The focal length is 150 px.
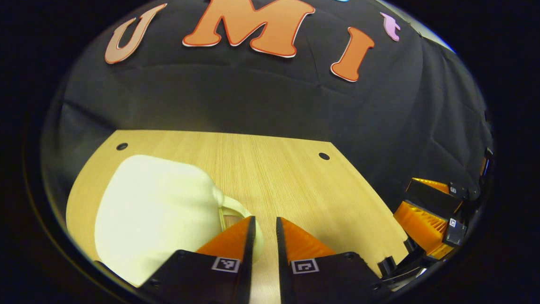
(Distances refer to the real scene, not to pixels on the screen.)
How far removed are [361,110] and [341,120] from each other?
133mm

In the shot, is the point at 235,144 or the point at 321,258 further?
the point at 235,144

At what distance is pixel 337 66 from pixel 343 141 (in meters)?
0.470

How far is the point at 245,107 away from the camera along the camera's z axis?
541 mm

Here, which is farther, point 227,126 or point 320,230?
point 227,126

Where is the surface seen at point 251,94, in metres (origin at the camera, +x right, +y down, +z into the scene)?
(-0.068, -0.238, 0.503)

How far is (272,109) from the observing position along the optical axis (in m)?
0.568

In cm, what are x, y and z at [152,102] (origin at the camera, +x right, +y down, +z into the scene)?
(-45.7, -22.0, 41.6)

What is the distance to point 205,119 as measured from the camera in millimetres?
540

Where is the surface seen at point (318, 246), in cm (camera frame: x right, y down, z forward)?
(3.5, 7.6, 8.2)

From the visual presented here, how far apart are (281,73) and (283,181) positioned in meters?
0.426

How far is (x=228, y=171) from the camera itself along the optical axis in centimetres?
47.1

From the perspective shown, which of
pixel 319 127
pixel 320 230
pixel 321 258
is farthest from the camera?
pixel 319 127

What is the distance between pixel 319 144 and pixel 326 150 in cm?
5.6

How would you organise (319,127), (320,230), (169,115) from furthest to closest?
(319,127) → (169,115) → (320,230)

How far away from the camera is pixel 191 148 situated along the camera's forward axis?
1.674 feet

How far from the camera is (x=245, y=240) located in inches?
3.68

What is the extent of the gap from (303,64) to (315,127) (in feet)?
1.117

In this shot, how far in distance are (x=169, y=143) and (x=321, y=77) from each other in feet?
2.170

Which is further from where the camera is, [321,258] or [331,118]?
[331,118]

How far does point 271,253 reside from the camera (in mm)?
265

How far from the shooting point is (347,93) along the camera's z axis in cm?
55.7

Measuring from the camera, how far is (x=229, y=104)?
1.697ft
